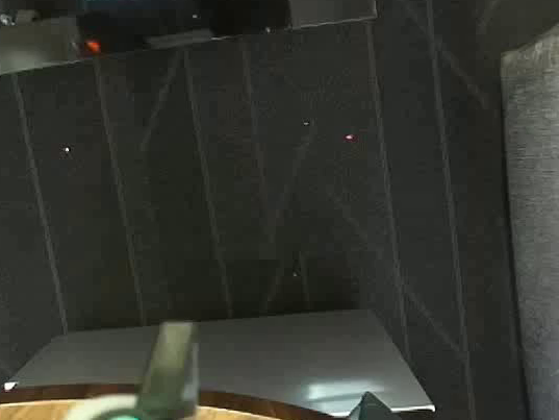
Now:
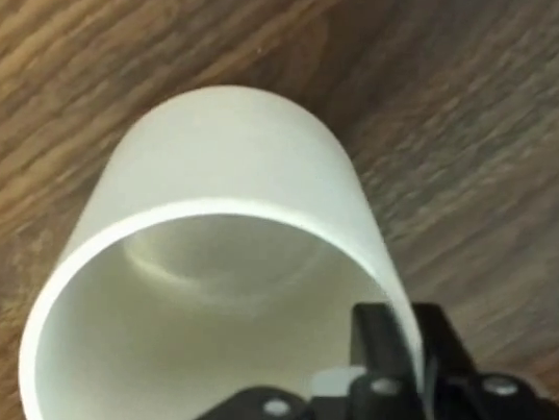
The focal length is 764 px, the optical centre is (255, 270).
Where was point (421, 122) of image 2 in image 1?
out of view
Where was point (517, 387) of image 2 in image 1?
on the gripper
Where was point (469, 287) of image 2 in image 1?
out of view
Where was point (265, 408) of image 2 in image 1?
on the gripper
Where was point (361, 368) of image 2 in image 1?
on the gripper
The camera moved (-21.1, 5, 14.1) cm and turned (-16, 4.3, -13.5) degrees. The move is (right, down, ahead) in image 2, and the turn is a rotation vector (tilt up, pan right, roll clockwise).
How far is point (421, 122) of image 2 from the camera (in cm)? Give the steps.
In image 1: out of view, so can't triangulate
Depth by eye ≈ 23.0 cm
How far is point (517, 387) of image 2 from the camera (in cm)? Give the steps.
In image 1: it moves with the camera, so can't triangulate
Depth by eye ≈ 12.9 cm
